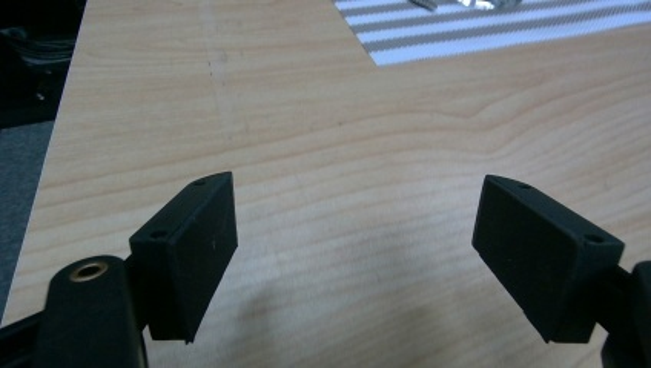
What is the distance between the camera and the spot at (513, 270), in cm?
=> 8 centimeters
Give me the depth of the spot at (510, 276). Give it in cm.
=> 8 centimeters
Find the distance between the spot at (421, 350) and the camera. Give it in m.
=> 0.11 meters
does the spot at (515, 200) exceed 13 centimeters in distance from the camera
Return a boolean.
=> false
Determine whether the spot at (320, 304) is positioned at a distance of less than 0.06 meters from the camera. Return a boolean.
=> false
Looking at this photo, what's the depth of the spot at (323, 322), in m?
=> 0.11 meters
